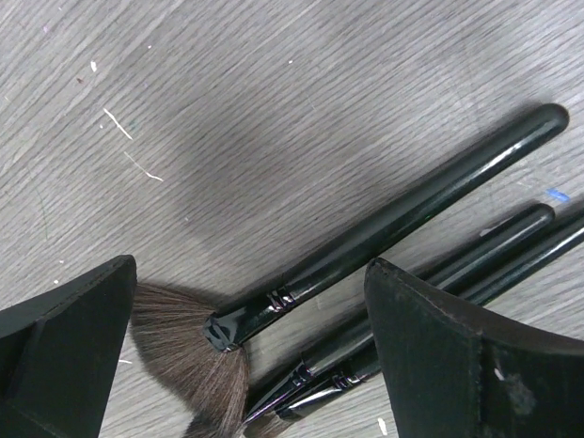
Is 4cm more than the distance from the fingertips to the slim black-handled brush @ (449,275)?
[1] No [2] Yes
[1]
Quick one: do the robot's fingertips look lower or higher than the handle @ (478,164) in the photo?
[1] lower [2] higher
[1]
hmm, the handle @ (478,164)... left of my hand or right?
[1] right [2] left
[1]
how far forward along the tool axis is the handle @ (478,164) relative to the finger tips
17mm.
